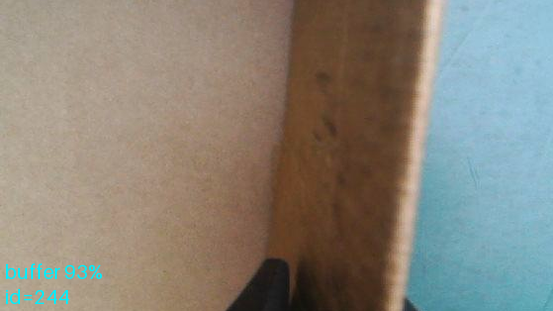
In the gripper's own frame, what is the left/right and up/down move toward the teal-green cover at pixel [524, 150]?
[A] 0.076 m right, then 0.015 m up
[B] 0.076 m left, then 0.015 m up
A
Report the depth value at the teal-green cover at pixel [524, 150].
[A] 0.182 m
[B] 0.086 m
A
